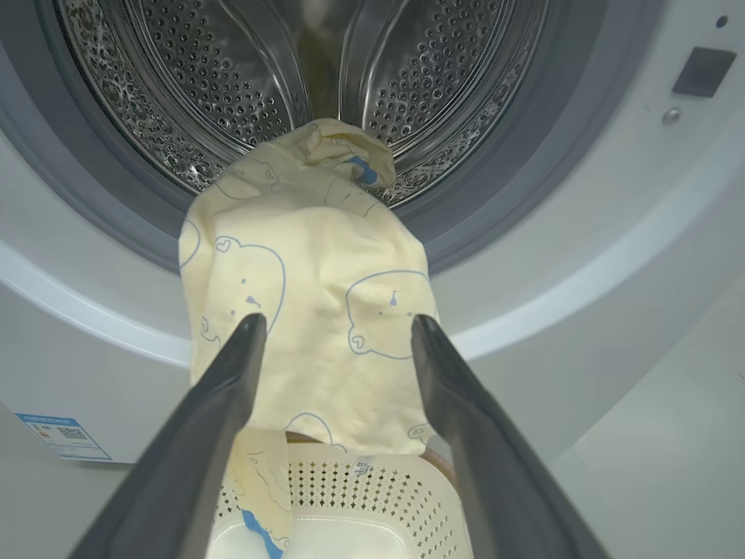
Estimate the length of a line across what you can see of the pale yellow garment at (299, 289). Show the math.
True size ≈ 23.8 cm
Edges: (252, 150), (355, 454)
Apparent size = √((355 − 252)² + (454 − 150)²) = 321 px
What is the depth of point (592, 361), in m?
0.312
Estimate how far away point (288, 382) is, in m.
0.252
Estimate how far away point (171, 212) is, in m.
0.262
